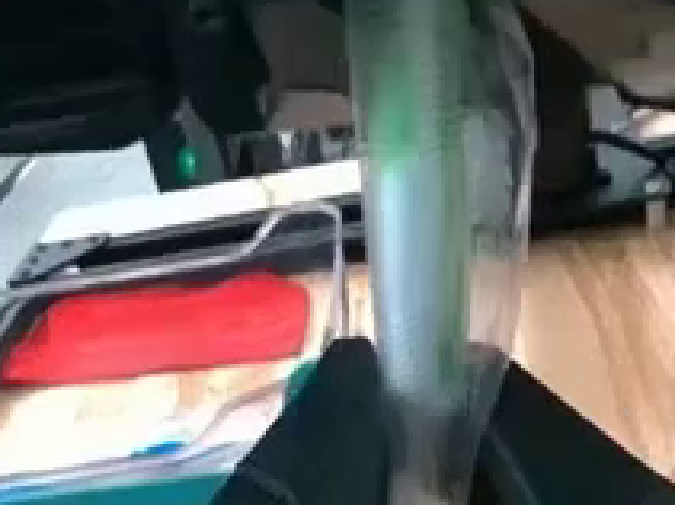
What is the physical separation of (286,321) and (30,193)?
303.2 centimetres

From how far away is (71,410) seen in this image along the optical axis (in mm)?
594

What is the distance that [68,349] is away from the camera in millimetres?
651

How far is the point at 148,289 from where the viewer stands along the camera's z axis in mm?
704

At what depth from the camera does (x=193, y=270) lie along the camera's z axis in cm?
70.5

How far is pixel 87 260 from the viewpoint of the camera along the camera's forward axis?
751 mm

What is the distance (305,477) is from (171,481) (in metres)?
0.330

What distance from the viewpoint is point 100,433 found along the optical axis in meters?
0.568

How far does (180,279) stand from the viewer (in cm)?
70.5

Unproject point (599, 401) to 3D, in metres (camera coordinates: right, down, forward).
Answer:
(0.126, 0.072, 0.502)

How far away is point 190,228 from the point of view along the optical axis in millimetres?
767

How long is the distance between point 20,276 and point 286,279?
0.202 metres

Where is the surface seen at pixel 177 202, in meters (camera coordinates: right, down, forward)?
(-0.129, -0.040, 0.833)

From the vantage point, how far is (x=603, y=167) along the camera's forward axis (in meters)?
0.691

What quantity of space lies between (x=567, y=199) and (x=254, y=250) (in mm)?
212

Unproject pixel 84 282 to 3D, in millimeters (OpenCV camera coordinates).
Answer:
(-175, 21, 717)
